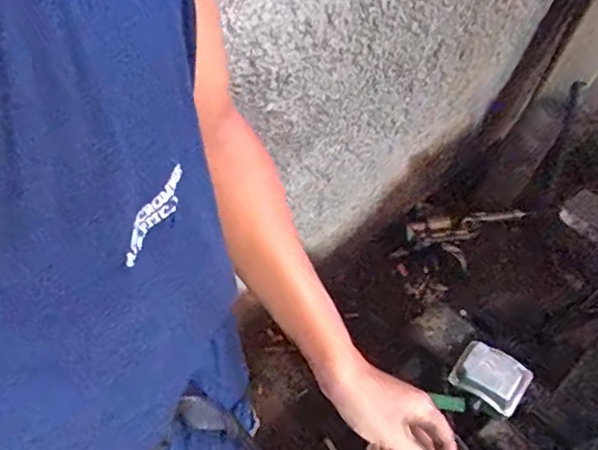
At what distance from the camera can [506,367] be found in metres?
0.76

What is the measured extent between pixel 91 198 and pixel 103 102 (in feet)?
0.13

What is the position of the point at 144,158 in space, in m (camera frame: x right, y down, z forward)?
(-0.069, -0.030, 0.268)

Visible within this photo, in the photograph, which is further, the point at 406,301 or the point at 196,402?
the point at 406,301

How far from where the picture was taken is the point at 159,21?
0.25 metres

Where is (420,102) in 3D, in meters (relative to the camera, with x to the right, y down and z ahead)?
(0.275, -0.277, 1.355)

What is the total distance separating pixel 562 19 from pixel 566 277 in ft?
2.23

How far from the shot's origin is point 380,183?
1479mm

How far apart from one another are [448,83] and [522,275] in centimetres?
51.3

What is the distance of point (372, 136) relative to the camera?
1.31 m

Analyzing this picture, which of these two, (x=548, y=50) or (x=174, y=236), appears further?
(x=548, y=50)

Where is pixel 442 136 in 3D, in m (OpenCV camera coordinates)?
(0.376, -0.233, 1.575)

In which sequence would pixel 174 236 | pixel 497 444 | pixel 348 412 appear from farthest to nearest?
1. pixel 497 444
2. pixel 348 412
3. pixel 174 236

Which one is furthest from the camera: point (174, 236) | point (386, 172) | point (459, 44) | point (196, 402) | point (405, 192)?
point (405, 192)

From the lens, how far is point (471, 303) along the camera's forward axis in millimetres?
1515

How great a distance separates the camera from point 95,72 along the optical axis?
22.5 centimetres

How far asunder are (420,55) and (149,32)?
105.9cm

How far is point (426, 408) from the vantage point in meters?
0.52

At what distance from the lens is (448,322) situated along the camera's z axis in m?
1.34

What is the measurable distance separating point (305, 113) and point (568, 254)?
2.577 ft

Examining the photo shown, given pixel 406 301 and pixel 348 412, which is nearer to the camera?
pixel 348 412

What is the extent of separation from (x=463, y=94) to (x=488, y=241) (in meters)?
0.38

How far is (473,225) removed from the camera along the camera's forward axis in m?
1.55
